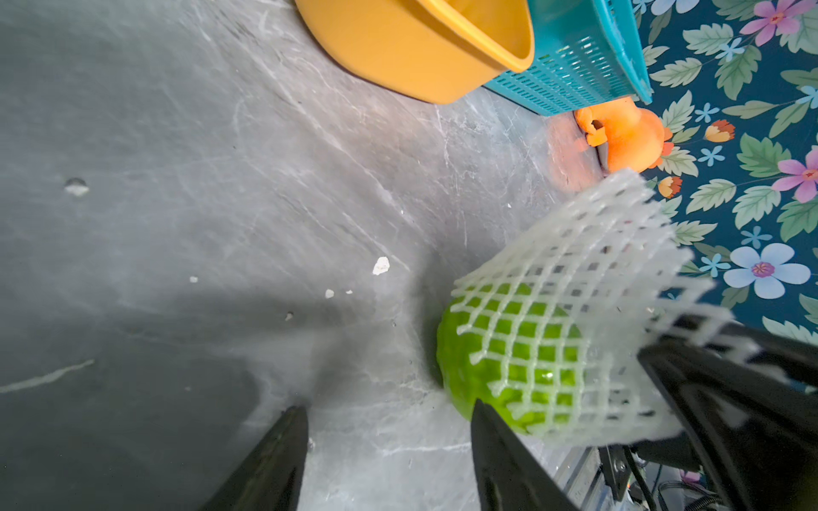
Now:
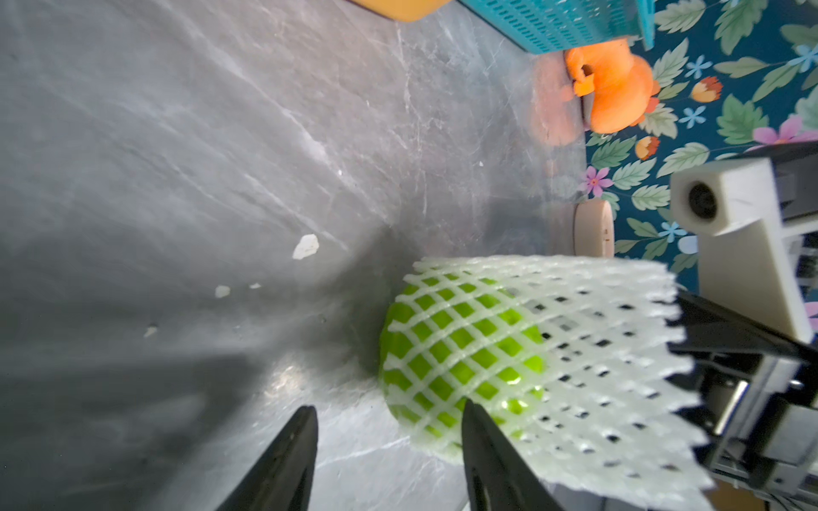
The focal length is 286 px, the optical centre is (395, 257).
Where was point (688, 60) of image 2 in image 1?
[695, 108]
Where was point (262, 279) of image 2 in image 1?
[353, 287]
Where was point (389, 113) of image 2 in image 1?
[434, 169]
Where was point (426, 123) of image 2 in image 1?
[461, 175]
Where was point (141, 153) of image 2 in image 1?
[288, 199]
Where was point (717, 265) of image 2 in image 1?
moved
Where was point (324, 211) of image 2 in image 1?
[392, 240]
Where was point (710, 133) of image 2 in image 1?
[733, 169]
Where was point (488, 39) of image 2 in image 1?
[505, 109]
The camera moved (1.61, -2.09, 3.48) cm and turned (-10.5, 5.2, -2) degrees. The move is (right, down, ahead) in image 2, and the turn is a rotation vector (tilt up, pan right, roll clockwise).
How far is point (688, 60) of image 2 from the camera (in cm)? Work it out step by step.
Same point in image 1: (695, 108)
Lens distortion: small, but non-square pixels can throw off triangulation
Depth ≈ 50.5 cm
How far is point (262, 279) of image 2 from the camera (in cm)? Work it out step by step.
Same point in image 1: (353, 287)
Lens distortion: small
Without the rotation = (353, 287) rotated by (10.5, -5.2, 2) degrees = (326, 233)
Disparity in x = 326 - 262 = 64 px
Pixels from centre = 326 - 395 = -69 px
Depth = (focal length · move right - pixels from centre · move ahead) / disparity = (286 · 1.61 - (-69) · 3.48) / 64 = (460.46 - (-240.12)) / 64 = 700.58 / 64 = 10.9 cm
